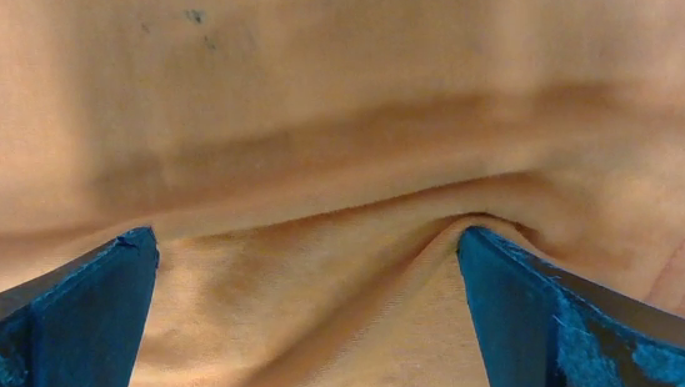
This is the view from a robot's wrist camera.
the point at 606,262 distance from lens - 15.3 cm
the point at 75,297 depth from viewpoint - 9.8 cm
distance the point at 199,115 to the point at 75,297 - 6.4 cm
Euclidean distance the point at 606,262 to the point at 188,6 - 13.2 cm
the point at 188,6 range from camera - 13.6 cm
